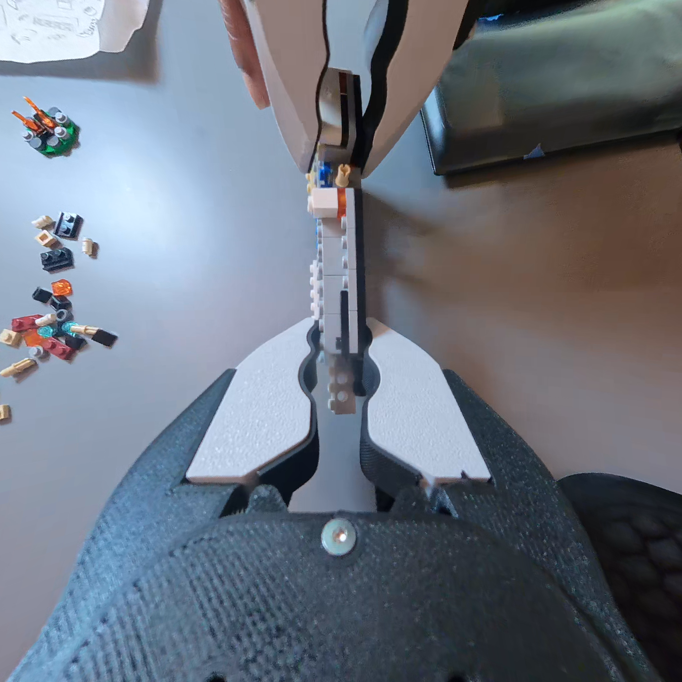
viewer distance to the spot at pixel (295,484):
7.4 centimeters
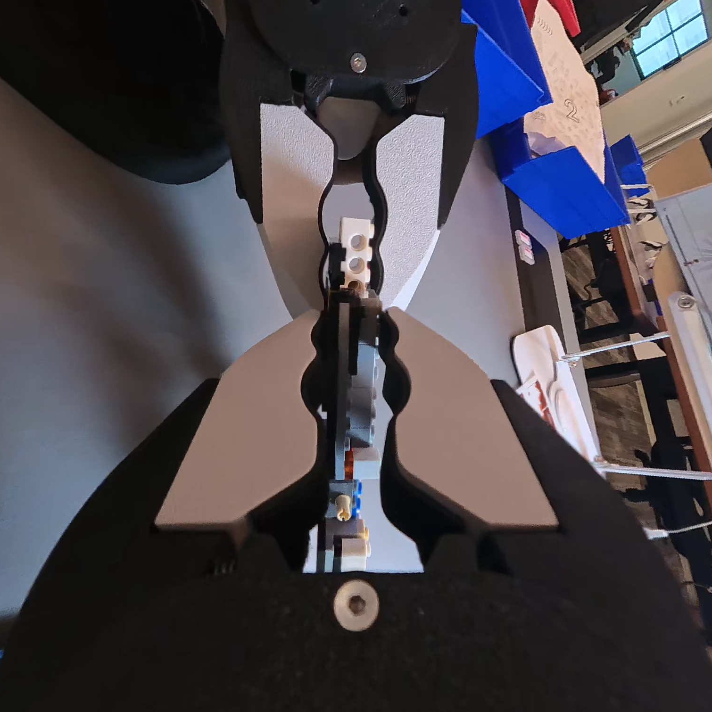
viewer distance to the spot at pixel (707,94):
384.0 centimeters
